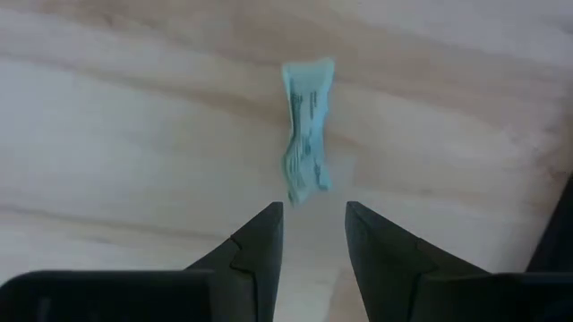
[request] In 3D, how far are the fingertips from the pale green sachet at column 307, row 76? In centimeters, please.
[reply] Right now, the pale green sachet is 5.3 cm from the gripper tips.
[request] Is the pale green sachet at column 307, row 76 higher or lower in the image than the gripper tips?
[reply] The pale green sachet at column 307, row 76 is higher in the image.
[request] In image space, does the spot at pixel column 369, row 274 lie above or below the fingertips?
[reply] In the camera image, the spot at pixel column 369, row 274 is below the fingertips.
